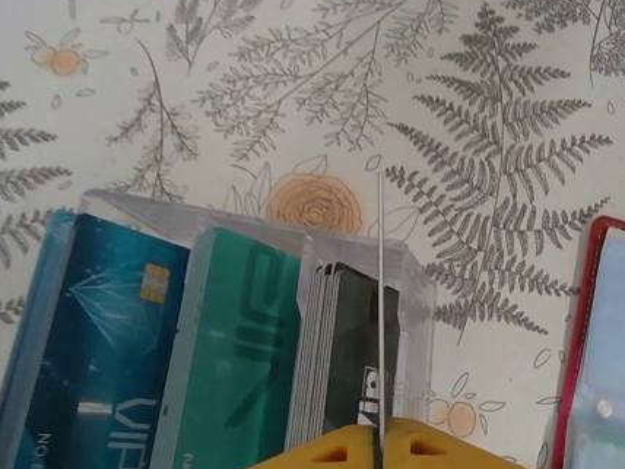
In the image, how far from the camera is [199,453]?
16.1 centimetres

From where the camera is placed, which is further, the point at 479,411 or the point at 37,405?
the point at 479,411

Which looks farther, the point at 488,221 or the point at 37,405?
the point at 488,221

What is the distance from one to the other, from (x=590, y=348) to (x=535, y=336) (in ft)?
0.070

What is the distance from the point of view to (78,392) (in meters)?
0.157

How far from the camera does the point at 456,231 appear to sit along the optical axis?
0.780ft

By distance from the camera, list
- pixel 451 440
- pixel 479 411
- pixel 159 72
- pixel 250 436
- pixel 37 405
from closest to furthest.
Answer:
pixel 451 440 < pixel 37 405 < pixel 250 436 < pixel 479 411 < pixel 159 72

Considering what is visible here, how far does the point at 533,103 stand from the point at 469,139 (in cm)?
3.7

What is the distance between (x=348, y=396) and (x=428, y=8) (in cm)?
19.0

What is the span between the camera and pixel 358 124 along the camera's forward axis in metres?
0.253

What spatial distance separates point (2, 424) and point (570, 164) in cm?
22.9

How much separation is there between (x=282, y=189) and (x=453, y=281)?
3.16 inches

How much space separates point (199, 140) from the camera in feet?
0.820

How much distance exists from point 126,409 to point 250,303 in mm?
46

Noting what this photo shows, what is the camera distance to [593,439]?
20.4cm

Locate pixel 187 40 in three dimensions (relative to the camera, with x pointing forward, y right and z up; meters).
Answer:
(0.265, -0.056, 0.087)

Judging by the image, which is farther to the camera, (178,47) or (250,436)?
(178,47)

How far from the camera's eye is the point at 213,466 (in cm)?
16.4

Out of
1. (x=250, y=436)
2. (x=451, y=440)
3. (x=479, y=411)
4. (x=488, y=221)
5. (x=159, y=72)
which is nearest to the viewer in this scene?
(x=451, y=440)

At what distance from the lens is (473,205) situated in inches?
9.50

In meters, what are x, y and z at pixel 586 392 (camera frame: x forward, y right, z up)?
(0.214, 0.107, -0.062)

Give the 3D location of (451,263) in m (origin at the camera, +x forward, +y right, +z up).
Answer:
(0.234, 0.058, -0.012)

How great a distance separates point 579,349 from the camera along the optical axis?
0.220 m
